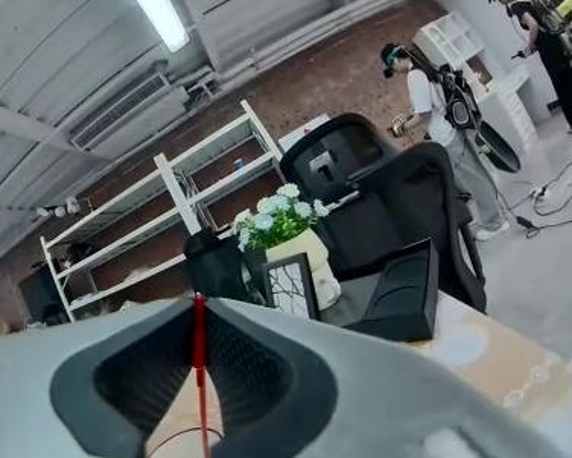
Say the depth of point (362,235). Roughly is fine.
570 mm

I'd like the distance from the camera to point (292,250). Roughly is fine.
476 mm

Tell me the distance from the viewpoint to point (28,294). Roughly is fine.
1970 mm

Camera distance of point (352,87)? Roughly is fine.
2497 mm

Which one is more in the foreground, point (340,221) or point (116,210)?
Point (340,221)

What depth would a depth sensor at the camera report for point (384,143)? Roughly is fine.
575 mm

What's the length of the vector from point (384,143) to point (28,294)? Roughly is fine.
4297 mm

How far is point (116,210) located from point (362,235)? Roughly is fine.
2542 mm

